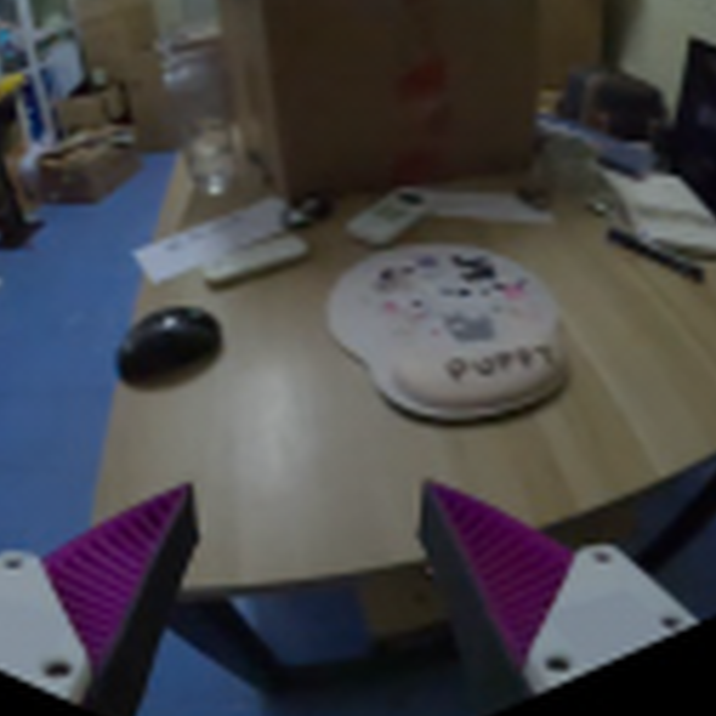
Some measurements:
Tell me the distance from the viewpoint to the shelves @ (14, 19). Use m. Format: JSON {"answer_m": 2.03}
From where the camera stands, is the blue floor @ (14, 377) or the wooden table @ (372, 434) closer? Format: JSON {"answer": "wooden table"}
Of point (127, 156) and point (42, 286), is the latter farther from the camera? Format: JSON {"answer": false}
